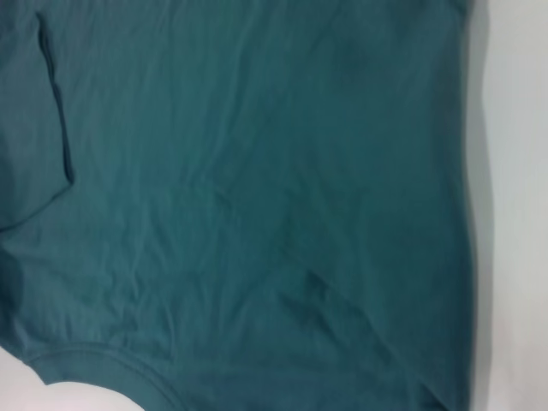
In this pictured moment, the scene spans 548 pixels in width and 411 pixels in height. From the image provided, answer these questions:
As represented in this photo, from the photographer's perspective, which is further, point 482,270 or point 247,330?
point 247,330

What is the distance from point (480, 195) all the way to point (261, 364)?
14.5 centimetres

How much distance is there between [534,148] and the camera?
0.220 meters

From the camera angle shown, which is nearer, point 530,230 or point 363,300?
point 530,230

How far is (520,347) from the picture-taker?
21.3cm

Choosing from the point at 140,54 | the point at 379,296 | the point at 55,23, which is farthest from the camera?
the point at 55,23

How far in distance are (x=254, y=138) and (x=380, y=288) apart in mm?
121

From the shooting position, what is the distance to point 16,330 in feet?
1.458

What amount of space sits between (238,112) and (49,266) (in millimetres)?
220

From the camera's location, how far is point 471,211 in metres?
0.232

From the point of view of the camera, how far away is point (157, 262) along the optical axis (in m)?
0.350

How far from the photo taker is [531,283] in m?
0.214

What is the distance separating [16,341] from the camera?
442 mm

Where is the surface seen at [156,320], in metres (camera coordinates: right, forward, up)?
(-0.081, 0.343, -0.075)

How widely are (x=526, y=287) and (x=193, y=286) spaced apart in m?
0.191

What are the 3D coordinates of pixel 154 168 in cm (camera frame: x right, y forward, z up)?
(-8.8, 36.6, 2.8)

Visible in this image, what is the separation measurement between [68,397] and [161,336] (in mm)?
113

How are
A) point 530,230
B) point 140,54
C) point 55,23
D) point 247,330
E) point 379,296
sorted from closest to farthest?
point 530,230, point 379,296, point 247,330, point 140,54, point 55,23

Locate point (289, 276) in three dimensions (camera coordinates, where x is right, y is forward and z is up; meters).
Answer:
(0.006, 0.284, -0.038)

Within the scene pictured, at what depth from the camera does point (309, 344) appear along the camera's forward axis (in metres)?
0.268

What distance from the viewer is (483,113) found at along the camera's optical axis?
0.771 ft

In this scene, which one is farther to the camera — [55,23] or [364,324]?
[55,23]

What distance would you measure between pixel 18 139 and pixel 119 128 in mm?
150
